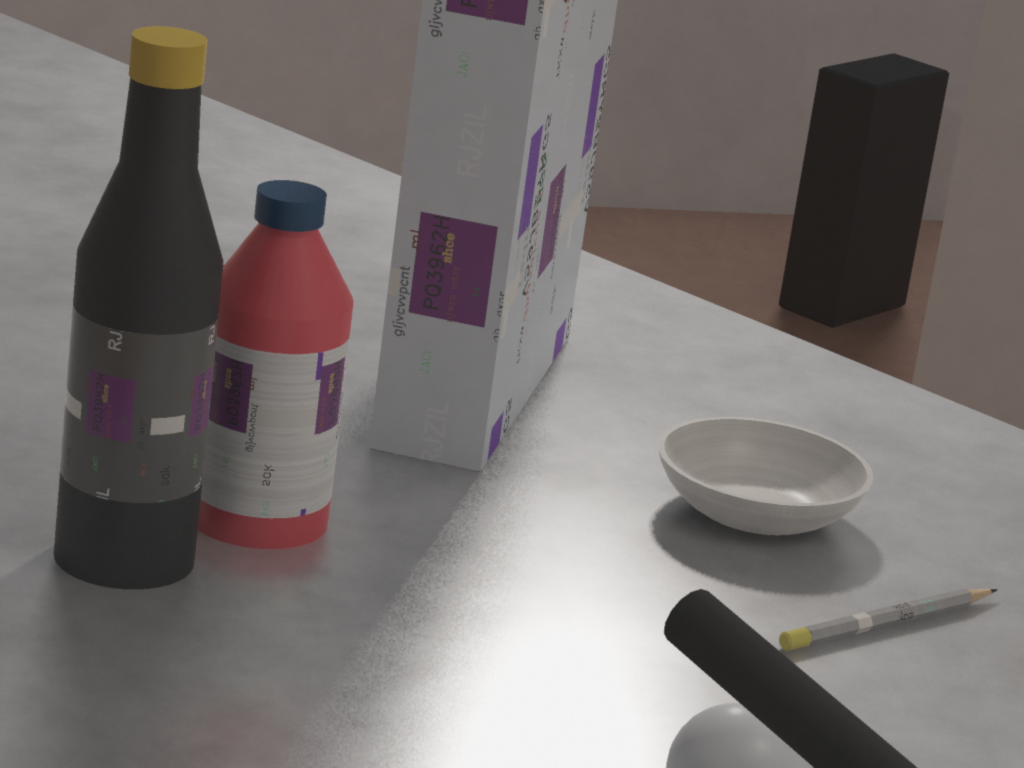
Guess how far the bottle at (277, 378) is from the lens. Reply in plain English.
Answer: The range from the camera to the bottle at (277, 378) is 1.23 m.
What's the range from the camera to the pencil at (880, 618)? Reply in plain English.
Answer: In camera coordinates, the pencil at (880, 618) has a depth of 1.26 m.
how far away is the bowl at (763, 473) from the camera in this shot
Reply in plain English.
Answer: From the viewpoint of this photo, the bowl at (763, 473) is 1.39 m away.
How far does the camera sit from the spot at pixel (563, 142)? Reply in plain English.
Answer: Seen from the camera, the spot at pixel (563, 142) lies at a depth of 1.41 m.
